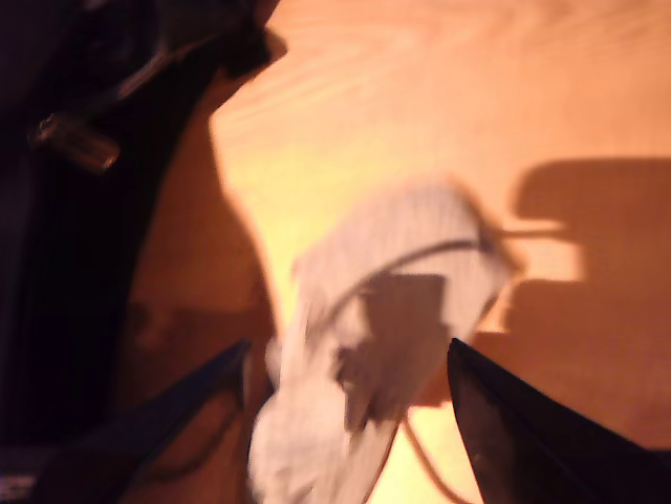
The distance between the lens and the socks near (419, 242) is 0.24 metres.
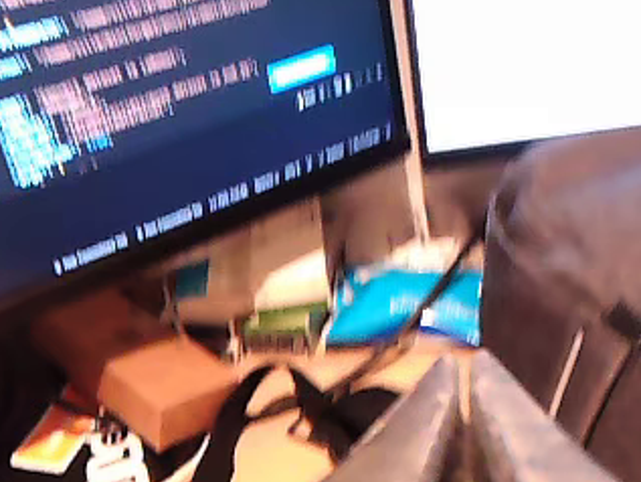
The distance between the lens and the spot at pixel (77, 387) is 0.58 metres.
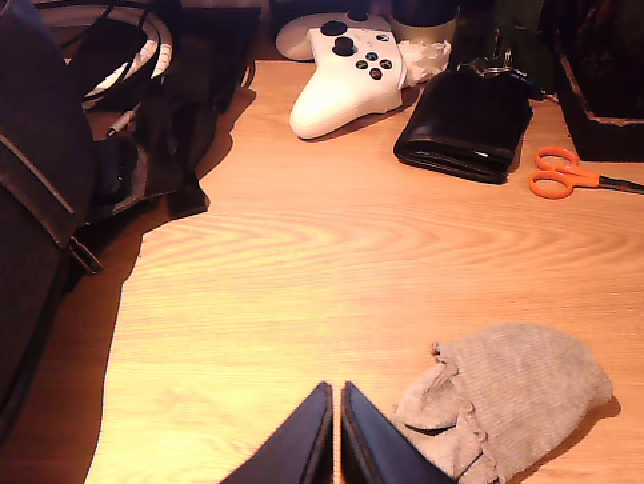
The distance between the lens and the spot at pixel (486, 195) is 0.46 metres.
